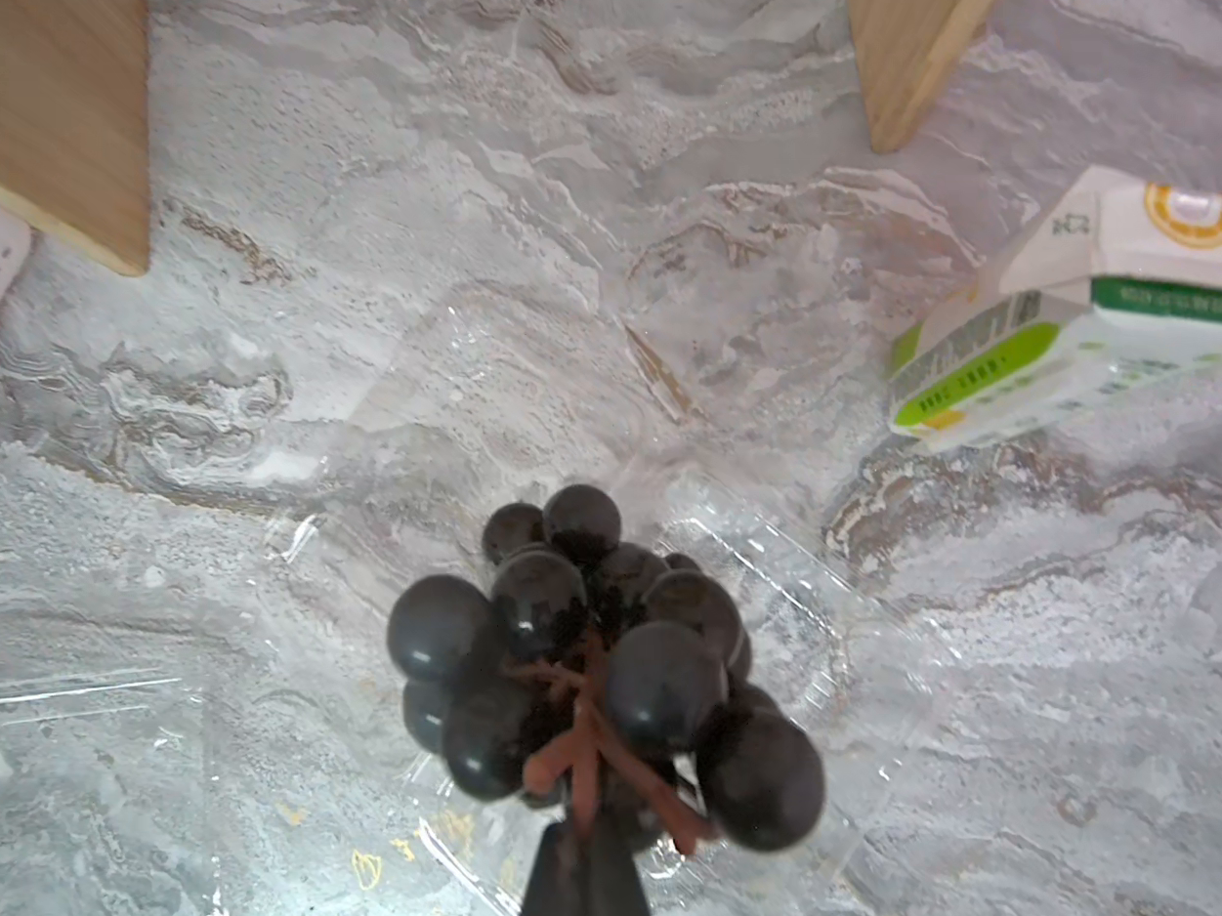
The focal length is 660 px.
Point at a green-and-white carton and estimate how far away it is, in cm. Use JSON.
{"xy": [1134, 289], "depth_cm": 15.8}
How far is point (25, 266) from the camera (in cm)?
35.4
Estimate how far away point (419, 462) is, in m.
0.32
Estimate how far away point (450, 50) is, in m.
0.35
